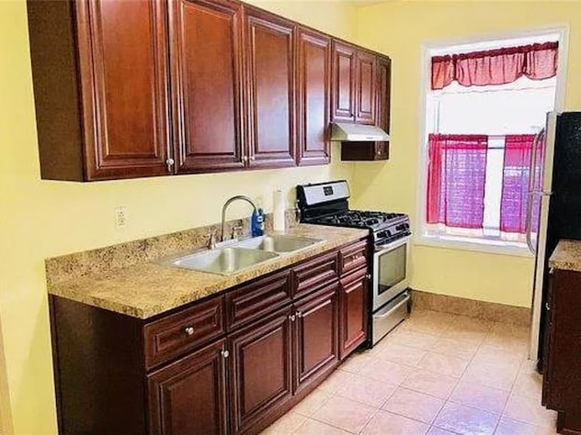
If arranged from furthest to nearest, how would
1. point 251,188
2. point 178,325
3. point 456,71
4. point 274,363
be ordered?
point 456,71
point 251,188
point 274,363
point 178,325

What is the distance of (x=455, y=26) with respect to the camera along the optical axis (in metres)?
3.97

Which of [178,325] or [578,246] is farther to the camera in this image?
[578,246]

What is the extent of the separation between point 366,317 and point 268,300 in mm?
1257

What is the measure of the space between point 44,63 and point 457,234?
3.48 meters

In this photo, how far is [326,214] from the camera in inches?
159

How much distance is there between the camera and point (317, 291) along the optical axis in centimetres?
292

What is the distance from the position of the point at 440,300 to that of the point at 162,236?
2.75 metres

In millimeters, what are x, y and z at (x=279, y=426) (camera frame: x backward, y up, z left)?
(-2650, -1151, 58)

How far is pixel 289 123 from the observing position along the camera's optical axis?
3.06 metres

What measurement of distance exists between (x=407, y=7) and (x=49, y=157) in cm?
332

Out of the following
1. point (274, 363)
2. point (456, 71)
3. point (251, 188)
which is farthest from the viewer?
point (456, 71)

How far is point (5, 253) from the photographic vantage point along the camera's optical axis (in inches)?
79.0

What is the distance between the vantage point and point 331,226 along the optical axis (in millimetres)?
3583

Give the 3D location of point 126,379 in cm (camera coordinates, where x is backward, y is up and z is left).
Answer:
(-193, -65, 66)

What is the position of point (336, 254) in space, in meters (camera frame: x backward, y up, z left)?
(-3.08, -0.24, -0.29)

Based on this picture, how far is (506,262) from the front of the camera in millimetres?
4024

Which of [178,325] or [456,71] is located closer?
[178,325]

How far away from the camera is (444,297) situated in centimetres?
434

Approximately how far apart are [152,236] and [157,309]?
841mm

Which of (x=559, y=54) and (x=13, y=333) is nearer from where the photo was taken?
(x=13, y=333)

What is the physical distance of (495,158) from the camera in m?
4.03

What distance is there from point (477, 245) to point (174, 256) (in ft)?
8.78
